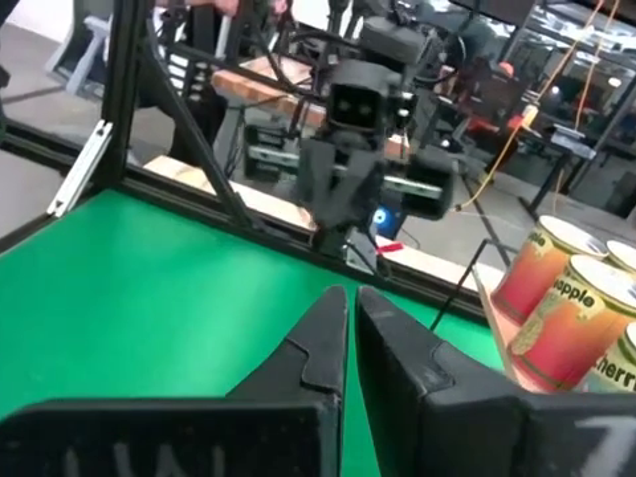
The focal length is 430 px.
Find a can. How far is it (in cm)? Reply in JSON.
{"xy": [595, 300], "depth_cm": 31.9}
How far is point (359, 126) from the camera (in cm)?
36.9
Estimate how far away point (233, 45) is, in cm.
167.2
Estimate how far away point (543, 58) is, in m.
3.96
